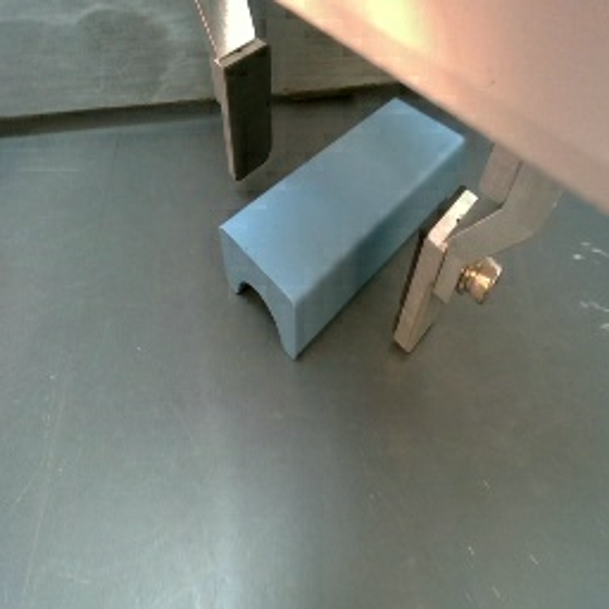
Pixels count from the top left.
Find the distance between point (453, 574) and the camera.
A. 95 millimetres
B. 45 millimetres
A
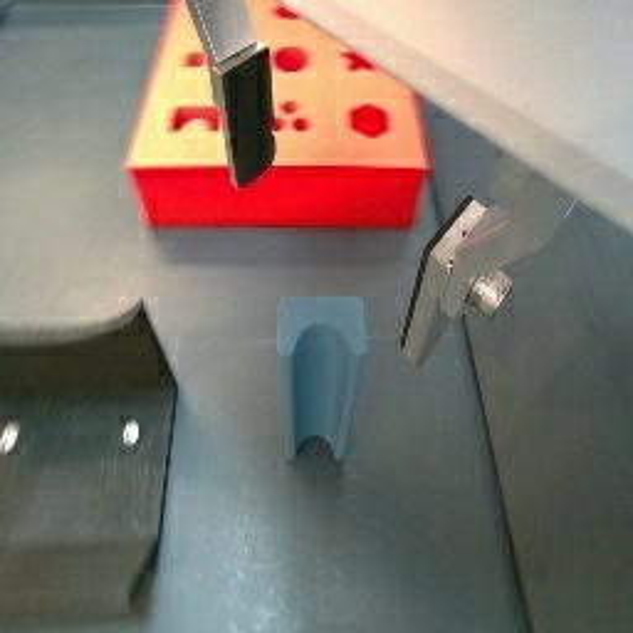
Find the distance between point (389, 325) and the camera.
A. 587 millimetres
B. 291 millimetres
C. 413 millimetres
B
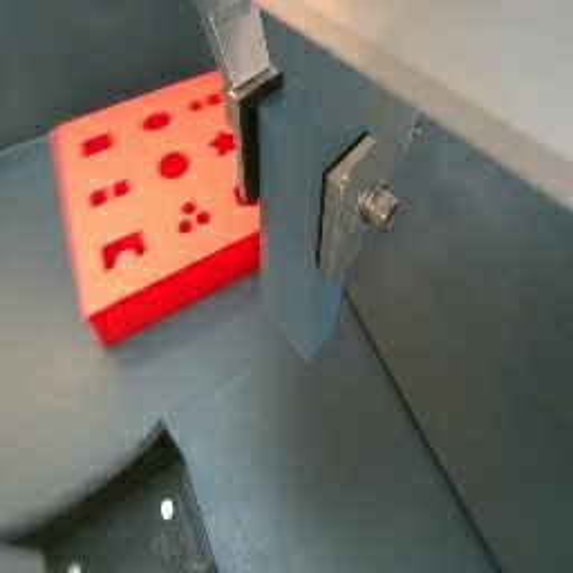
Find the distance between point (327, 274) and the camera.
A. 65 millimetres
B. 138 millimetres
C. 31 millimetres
B
